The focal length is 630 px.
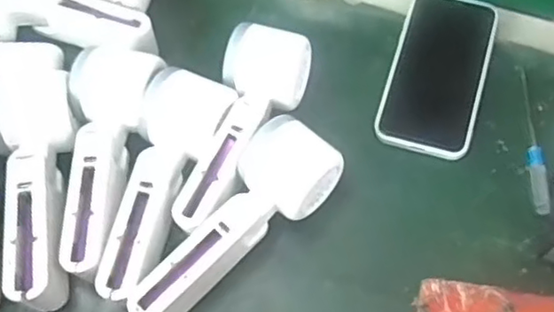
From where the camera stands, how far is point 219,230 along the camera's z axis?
0.414m

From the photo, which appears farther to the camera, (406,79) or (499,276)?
(406,79)

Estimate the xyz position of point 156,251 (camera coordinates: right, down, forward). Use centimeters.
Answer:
(-7.7, 6.2, 42.2)

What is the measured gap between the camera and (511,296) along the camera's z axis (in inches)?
14.95

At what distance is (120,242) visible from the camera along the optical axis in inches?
16.62

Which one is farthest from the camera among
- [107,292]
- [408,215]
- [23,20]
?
[23,20]

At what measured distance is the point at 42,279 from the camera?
0.415 m

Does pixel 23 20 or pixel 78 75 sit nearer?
pixel 78 75

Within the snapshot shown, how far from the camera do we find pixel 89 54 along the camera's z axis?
472mm

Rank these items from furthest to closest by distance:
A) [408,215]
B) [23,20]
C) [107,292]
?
[23,20] → [408,215] → [107,292]

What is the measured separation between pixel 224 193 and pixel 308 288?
87mm

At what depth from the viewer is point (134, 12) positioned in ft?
1.693

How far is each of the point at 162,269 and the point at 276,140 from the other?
0.377 ft

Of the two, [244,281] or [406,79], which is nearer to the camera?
[244,281]

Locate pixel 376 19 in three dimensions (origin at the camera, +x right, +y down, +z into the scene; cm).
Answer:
(8.4, -11.4, 52.7)

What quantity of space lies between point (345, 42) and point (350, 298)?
213 millimetres

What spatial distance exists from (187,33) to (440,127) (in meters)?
0.232

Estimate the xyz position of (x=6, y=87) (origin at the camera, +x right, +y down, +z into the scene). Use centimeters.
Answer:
(-18.1, -4.6, 46.2)

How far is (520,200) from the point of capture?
1.489 feet

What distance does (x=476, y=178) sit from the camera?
1.535 feet

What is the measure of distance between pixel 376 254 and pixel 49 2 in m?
0.318

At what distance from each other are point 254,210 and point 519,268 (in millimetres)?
189

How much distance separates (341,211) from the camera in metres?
0.456
